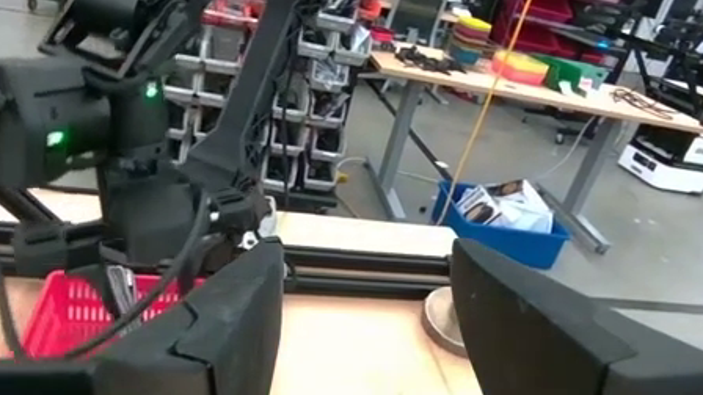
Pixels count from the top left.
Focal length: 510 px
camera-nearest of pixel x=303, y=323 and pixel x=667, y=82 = pixel x=303, y=323
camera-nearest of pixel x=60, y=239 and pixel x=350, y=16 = pixel x=60, y=239
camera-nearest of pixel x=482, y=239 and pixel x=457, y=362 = pixel x=457, y=362
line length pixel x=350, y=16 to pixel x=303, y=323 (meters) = 1.69
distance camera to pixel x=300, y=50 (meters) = 2.03
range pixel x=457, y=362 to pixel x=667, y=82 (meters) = 3.89
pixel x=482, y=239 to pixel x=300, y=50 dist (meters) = 1.19
